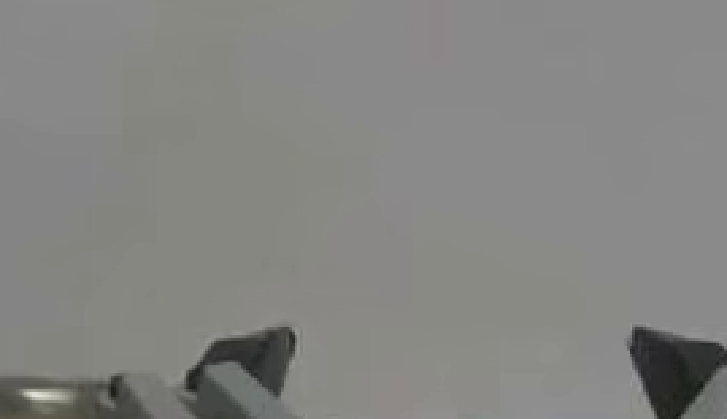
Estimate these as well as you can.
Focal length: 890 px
Guess how far the spot at (133, 236) is from the lens. -> approximately 74cm
More than 40cm between the camera and the spot at (114, 14)? Yes or no? -> yes
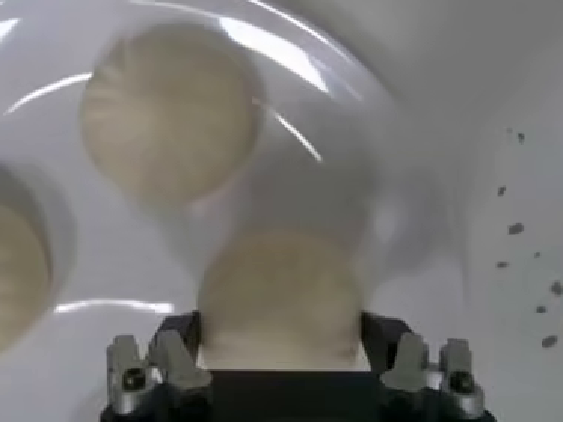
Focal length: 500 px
Guess how far the spot at (59, 21) is from the lens. -> approximately 23cm
More than 40cm between the camera and the spot at (467, 39)? Yes or no? -> no
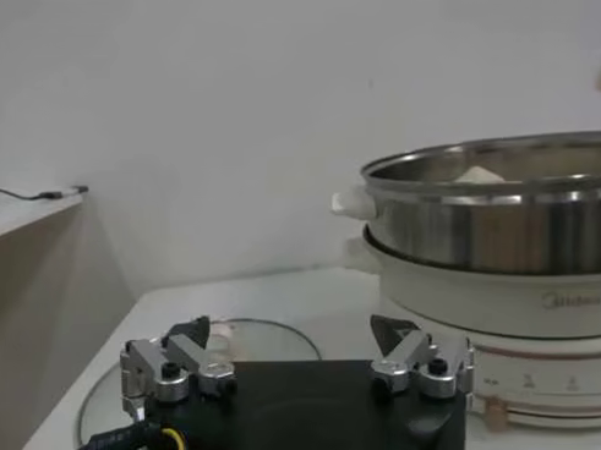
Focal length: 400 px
Guess how far the spot at (180, 307) is from the lens. -> approximately 68cm
More than 20cm between the camera and the spot at (463, 157)? Yes or no? -> yes
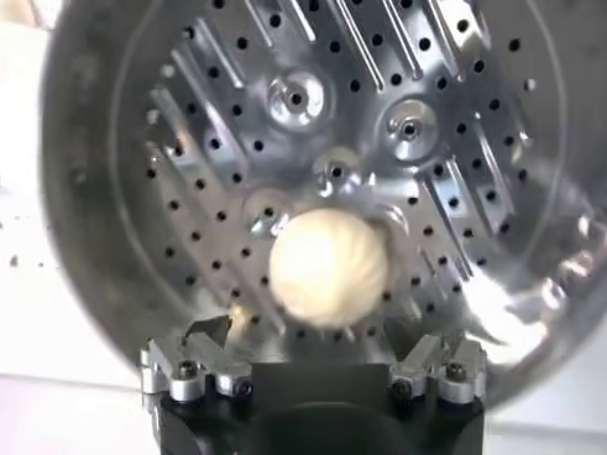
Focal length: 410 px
Guess how far the spot at (43, 114) is from the lens. -> approximately 17cm
More than 10cm between the camera and the spot at (194, 168)? Yes or no? -> yes
